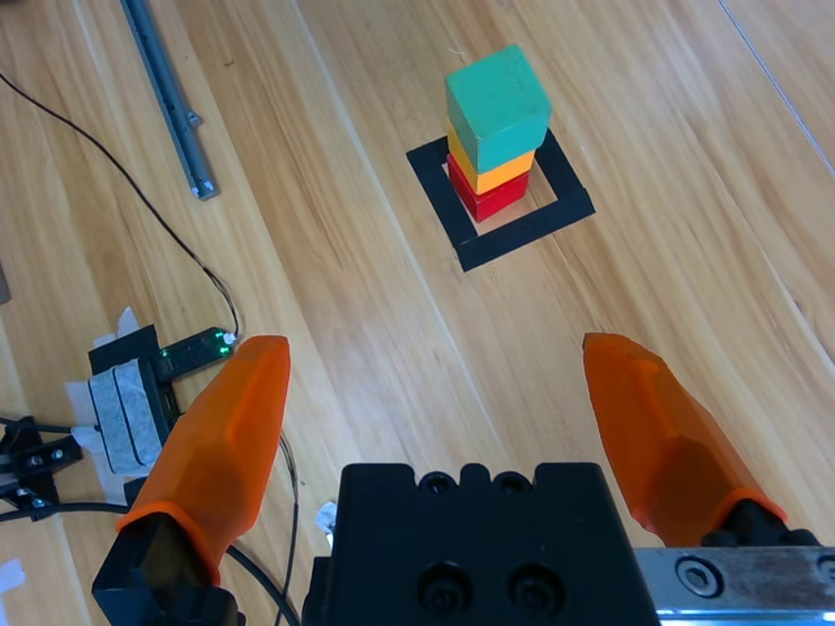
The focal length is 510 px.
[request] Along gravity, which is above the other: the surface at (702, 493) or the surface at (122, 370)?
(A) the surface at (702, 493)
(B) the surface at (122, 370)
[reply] (A)
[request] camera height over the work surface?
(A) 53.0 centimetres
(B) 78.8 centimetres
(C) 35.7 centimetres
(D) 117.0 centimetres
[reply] (C)
